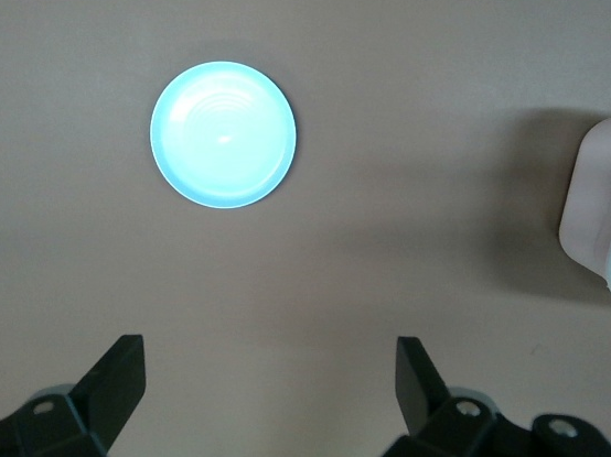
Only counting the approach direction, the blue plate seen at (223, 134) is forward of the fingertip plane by 403 millimeters.
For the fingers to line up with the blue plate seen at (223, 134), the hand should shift 86 millimeters left.
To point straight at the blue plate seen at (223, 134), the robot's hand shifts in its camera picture up.
